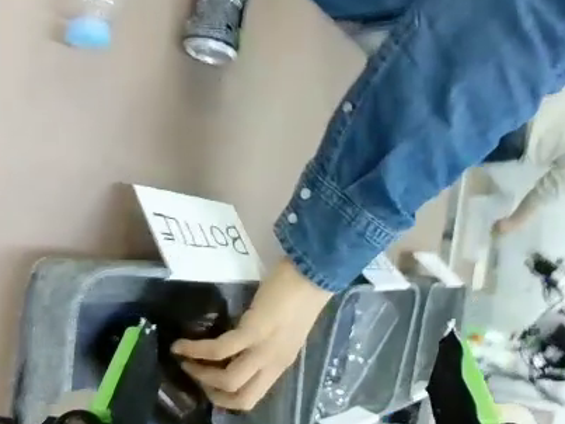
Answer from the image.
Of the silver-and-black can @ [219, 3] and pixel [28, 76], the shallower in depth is pixel [28, 76].
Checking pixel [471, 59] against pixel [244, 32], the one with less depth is pixel [471, 59].
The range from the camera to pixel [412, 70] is 13.7 inches.
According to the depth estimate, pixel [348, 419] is 27.7 inches from the camera.
